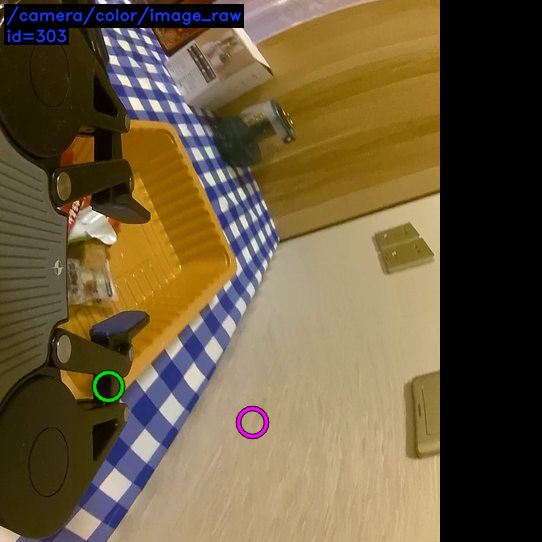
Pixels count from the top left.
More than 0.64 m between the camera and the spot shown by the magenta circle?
no
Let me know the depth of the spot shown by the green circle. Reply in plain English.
About 0.082 m from the camera.
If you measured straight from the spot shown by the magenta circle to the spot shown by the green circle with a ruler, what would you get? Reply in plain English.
Around 0.226 m.
